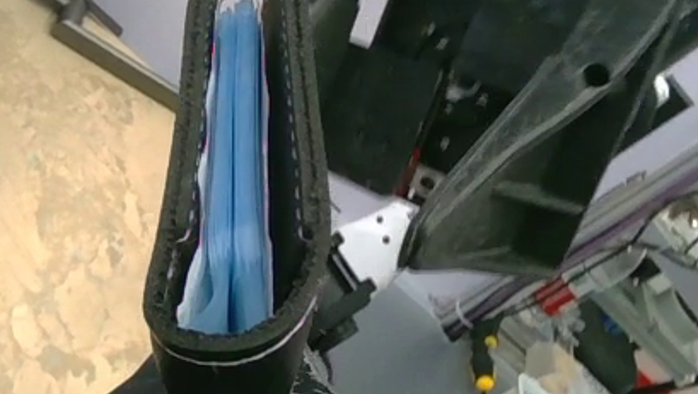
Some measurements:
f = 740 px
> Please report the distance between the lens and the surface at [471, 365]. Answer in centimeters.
Approximately 94.9 cm.
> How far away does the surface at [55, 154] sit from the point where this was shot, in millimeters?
Its depth is about 658 mm.
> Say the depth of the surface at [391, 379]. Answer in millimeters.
Maybe 817 mm.
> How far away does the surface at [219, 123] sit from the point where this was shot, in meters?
Around 0.100 m.
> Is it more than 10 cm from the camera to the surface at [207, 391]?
no
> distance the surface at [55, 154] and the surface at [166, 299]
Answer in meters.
Roughly 0.634 m in a straight line.
